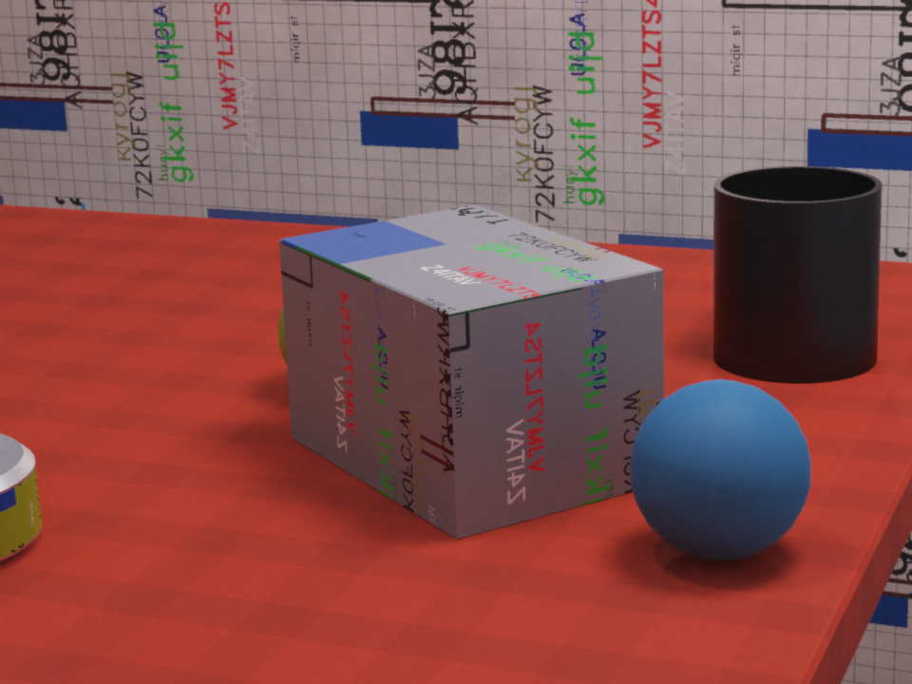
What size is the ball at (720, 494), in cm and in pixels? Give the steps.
True span ≈ 6.5 cm
Edges: (720, 380), (720, 560)
Span in pixels = 560 - 380 = 180 px
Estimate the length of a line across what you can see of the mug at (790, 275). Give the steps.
True span ≈ 7.7 cm
Edges: (713, 275), (879, 275)
Span in pixels = 879 - 713 = 166 px
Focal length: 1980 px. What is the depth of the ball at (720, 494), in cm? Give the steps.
Distance from the camera = focal length * true span / span in pixels = 1980 * 6.5 / 180 = 71.5 cm
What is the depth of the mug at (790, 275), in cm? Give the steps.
Distance from the camera = focal length * true span / span in pixels = 1980 * 7.7 / 166 = 91.8 cm
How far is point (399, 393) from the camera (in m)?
0.783
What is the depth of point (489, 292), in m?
0.761
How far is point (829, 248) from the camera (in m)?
0.910
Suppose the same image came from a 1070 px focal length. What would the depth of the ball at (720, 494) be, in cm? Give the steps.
Distance from the camera = focal length * true span / span in pixels = 1070 * 6.5 / 180 = 38.6 cm
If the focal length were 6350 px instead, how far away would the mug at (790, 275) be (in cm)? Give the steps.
Distance from the camera = focal length * true span / span in pixels = 6350 * 7.7 / 166 = 294.5 cm
